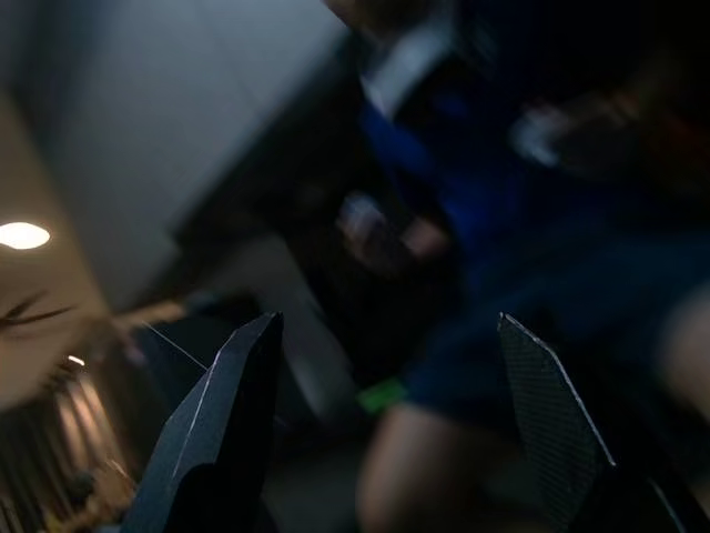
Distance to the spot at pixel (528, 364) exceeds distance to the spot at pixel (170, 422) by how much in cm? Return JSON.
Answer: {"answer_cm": 2.5}
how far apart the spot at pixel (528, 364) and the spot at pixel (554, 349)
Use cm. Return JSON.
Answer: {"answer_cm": 1.2}
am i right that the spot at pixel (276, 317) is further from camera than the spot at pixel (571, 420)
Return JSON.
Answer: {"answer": true}
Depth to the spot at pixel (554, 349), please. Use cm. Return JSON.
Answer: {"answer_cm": 8.5}
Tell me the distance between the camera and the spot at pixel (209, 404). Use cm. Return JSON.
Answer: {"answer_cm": 7.4}
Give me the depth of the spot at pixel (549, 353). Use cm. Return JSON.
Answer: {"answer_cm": 8.5}
